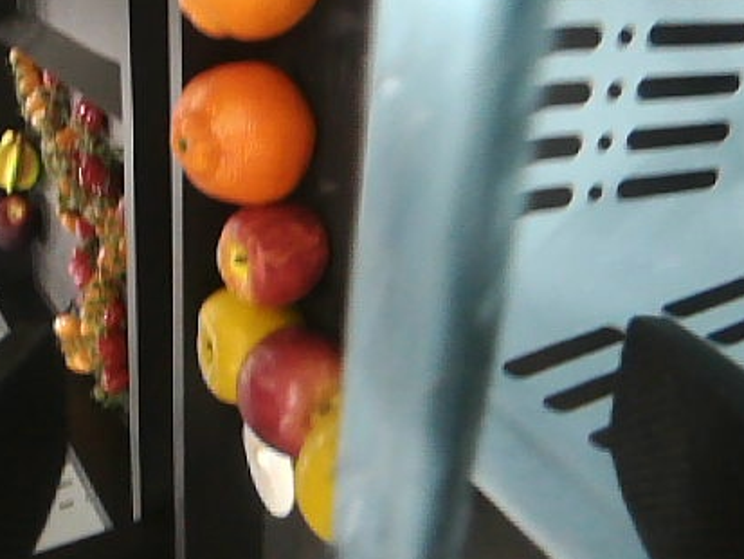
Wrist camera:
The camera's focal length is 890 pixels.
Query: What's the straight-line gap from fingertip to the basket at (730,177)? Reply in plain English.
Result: The distance separating the basket at (730,177) from the fingertips is 22.6 cm.
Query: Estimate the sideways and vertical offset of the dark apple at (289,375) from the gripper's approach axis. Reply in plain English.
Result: The sideways and vertical offset from the gripper's axis to the dark apple at (289,375) is 2.7 cm left and 24.9 cm down.
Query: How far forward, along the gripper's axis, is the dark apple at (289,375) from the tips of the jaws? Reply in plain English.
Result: In the gripper's forward direction, the gap from the tips to the dark apple at (289,375) measures 34.9 cm.
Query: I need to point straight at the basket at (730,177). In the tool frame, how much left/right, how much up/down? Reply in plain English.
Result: To center the basket at (730,177) on the tool axis, the gripper moves 13.4 cm right and 4.6 cm down.
